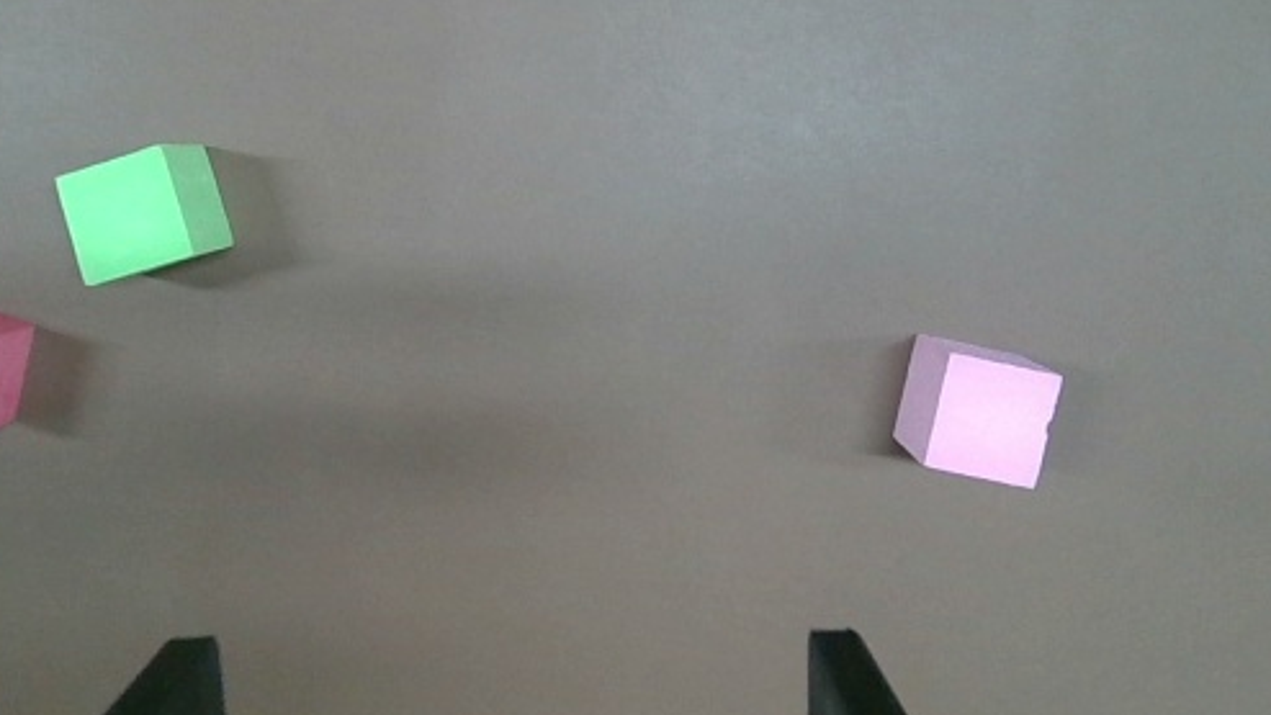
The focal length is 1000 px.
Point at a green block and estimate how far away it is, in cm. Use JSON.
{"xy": [142, 209], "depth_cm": 50.8}
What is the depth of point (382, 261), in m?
0.567
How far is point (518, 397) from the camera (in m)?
0.575
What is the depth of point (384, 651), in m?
0.597
